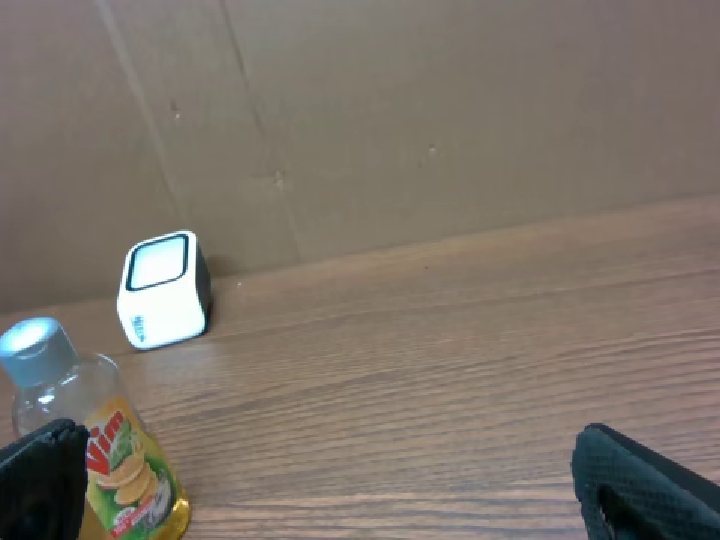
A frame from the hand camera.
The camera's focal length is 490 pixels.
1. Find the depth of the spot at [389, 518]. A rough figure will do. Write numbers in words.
Two hundred eighty-six millimetres.
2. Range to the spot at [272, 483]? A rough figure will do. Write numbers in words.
Three hundred twenty-seven millimetres.
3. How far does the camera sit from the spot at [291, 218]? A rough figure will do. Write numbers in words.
Six hundred thirty-one millimetres.
